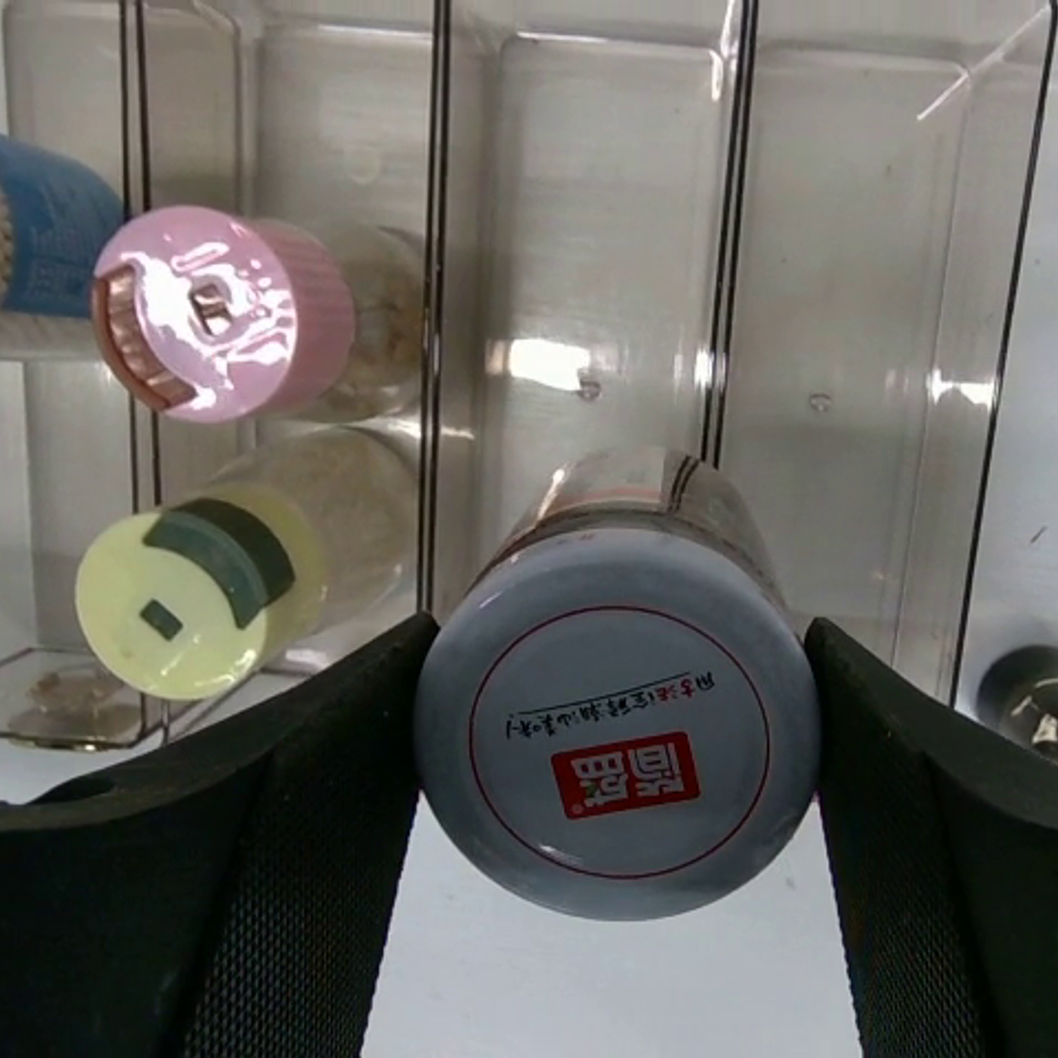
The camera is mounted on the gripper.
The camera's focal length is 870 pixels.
Operator: Range to the pink-capped bottle seen at 230,318? Round it.
Robot: around 7 inches
Operator: How wide does the hand have to open to take the yellow cap? Round it.
Robot: around 2 inches
Operator: Depth of the white-lidded jar seen at 618,721 from the viewer? Round it.
Robot: around 5 inches
Operator: Would the pink-capped bottle seen at 230,318 make it through a 3.6 inches-wide passage? True or false?
Robot: true
